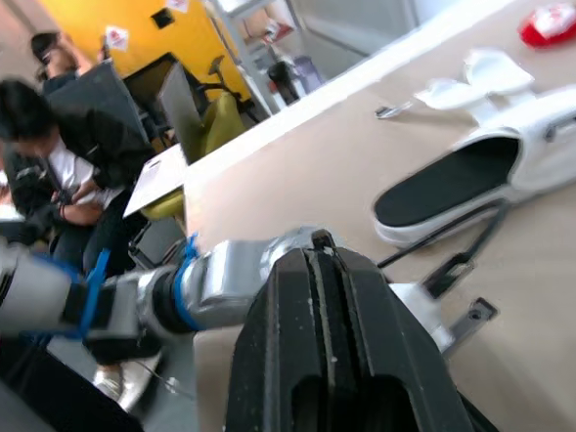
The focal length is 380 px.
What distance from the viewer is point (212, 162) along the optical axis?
2.574 ft

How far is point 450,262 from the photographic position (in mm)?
184

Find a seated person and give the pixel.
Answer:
[29, 152]

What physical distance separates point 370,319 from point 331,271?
1.5cm

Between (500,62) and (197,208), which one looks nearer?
(500,62)

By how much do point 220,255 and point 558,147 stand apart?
0.879ft

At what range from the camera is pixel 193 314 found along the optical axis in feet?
0.949

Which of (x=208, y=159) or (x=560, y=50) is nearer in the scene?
(x=560, y=50)

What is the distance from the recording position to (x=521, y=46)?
512 mm

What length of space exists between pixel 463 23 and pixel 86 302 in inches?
28.47

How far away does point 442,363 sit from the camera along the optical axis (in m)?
0.062

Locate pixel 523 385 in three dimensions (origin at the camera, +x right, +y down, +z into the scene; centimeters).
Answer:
(14.3, 10.3, 22.8)

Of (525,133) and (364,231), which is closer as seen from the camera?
(525,133)

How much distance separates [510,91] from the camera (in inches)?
15.14

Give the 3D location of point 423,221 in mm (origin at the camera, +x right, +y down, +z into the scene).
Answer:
(114, 5, 321)

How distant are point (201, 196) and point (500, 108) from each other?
47.8cm

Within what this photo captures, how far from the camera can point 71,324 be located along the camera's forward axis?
0.316m

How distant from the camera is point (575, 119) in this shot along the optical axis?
278 mm
